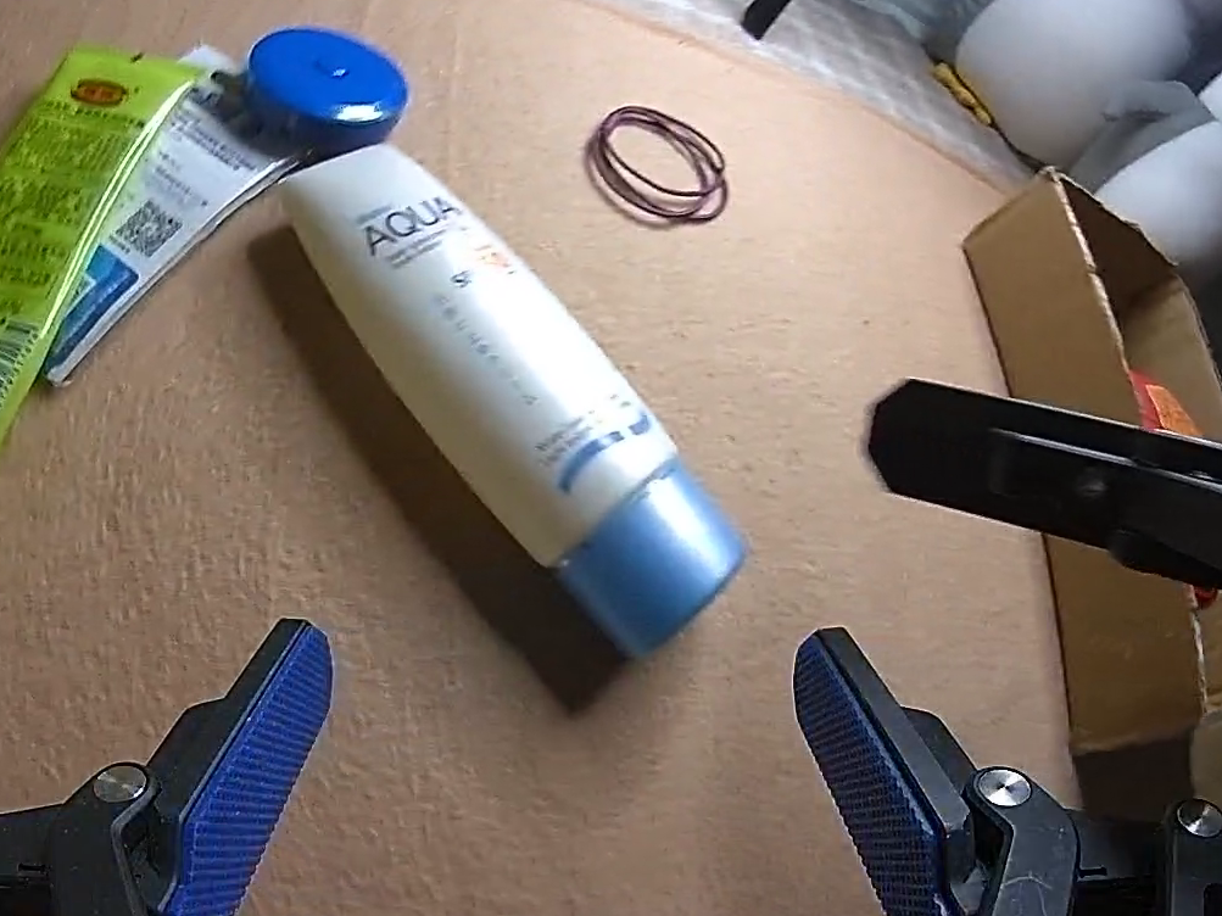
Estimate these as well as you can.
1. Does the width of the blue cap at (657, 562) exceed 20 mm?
yes
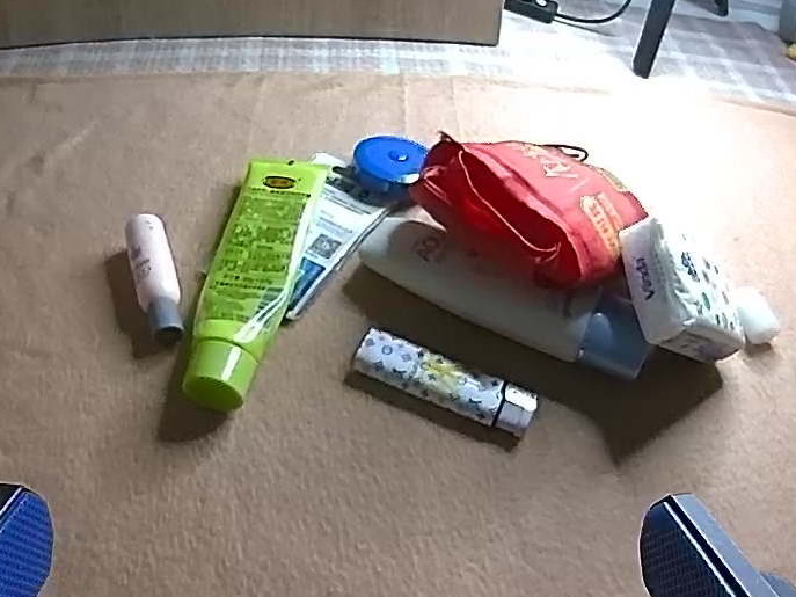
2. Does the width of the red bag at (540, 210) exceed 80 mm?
yes
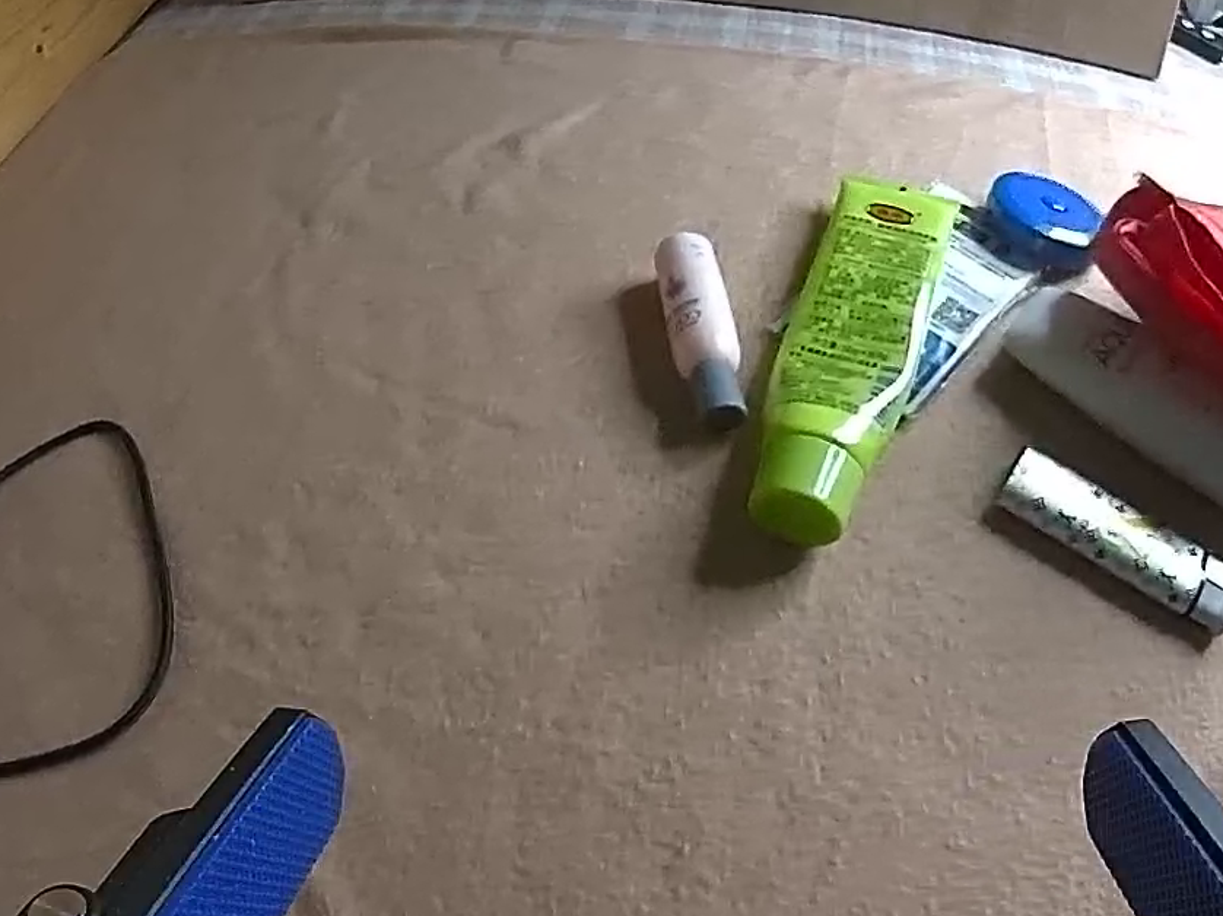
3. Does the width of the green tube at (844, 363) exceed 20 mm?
yes
